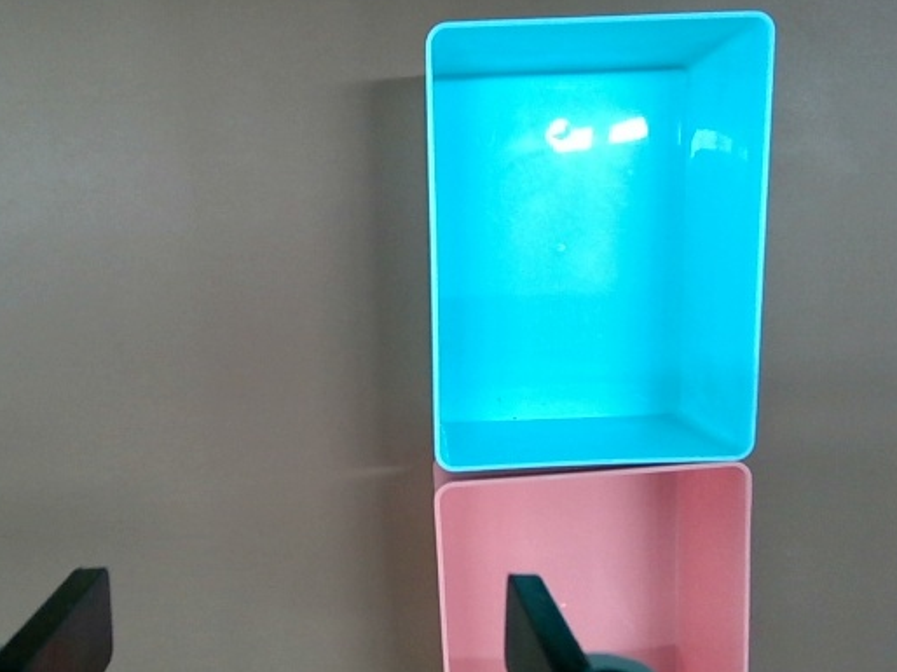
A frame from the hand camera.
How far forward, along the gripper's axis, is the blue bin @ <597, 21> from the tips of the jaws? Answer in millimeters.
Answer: 328 mm
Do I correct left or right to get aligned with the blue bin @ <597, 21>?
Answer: right
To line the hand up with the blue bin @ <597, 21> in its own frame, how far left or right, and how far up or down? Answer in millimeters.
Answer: 179 mm right and 245 mm up
